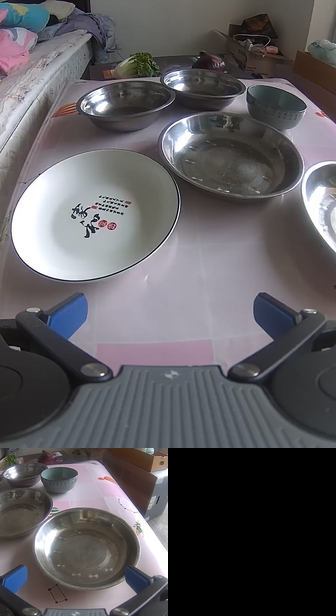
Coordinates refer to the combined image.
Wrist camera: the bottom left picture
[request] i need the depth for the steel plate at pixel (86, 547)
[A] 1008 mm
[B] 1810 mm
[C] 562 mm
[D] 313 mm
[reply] D
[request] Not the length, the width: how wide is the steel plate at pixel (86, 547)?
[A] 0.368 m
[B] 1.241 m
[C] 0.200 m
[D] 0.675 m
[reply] C
